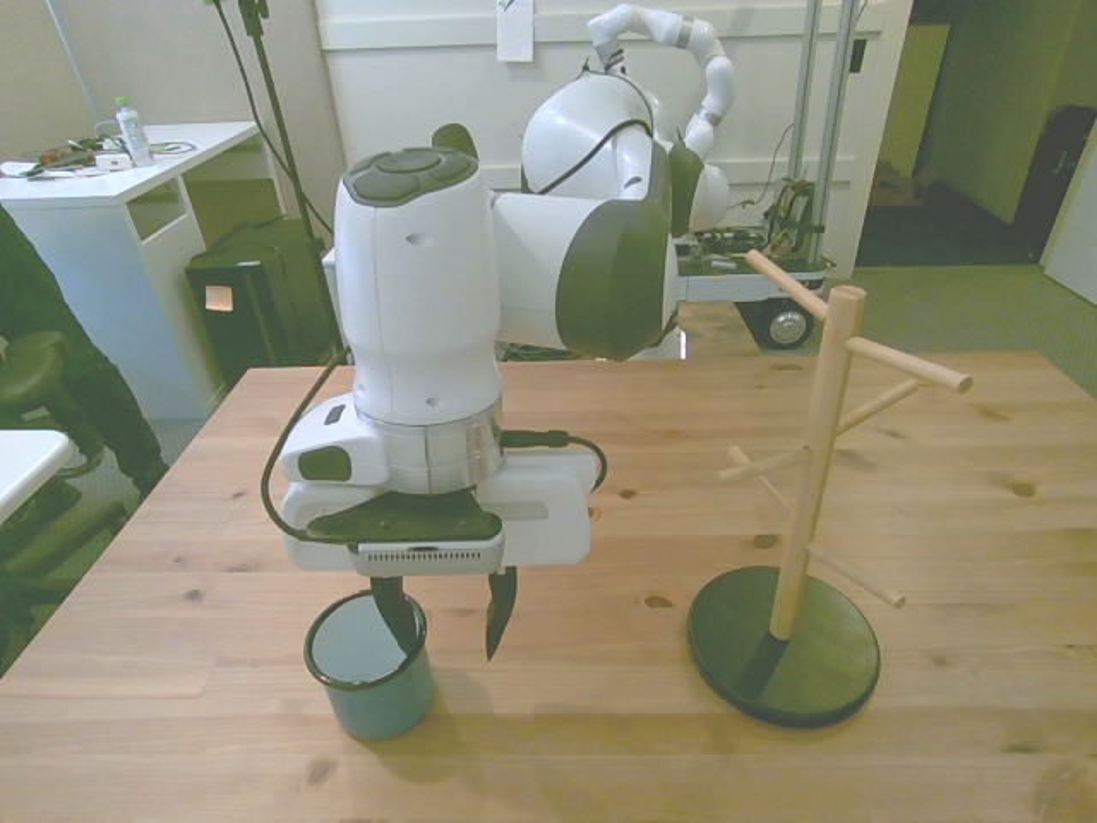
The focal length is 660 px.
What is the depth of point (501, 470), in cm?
40.8
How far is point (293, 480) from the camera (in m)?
0.40
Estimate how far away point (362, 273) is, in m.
0.33
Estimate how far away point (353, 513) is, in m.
0.42
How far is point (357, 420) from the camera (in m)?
0.38
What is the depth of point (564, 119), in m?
0.55
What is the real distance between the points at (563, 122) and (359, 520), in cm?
36.2
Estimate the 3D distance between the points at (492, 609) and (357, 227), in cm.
27.9
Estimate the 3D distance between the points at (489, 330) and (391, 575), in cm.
19.7
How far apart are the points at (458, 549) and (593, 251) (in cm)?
20.9
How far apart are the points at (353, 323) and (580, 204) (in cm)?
15.2
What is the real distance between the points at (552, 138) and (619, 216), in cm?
21.8
